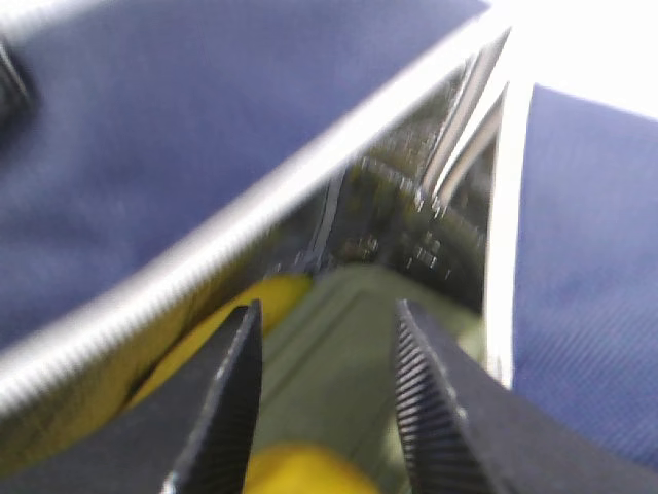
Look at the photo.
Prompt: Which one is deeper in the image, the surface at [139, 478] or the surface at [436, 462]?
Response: The surface at [436, 462].

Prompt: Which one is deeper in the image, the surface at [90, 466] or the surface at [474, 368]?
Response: The surface at [474, 368].

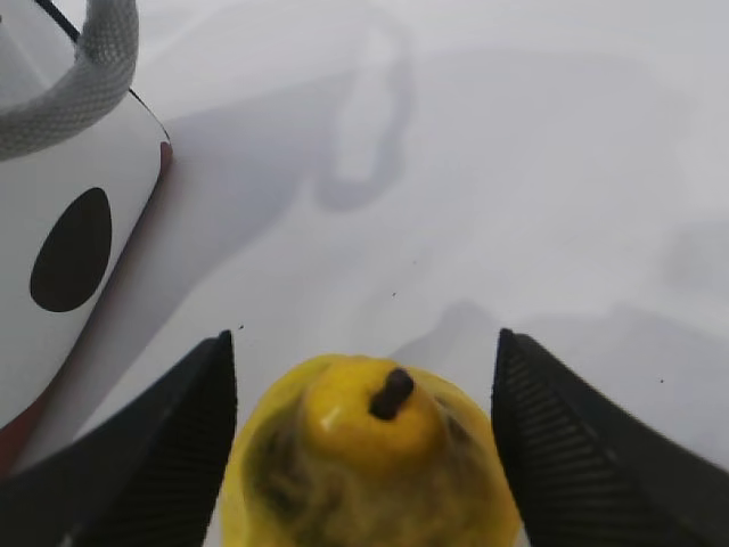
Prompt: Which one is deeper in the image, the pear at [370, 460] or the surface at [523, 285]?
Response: The surface at [523, 285].

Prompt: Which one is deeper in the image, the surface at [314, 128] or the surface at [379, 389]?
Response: The surface at [314, 128].

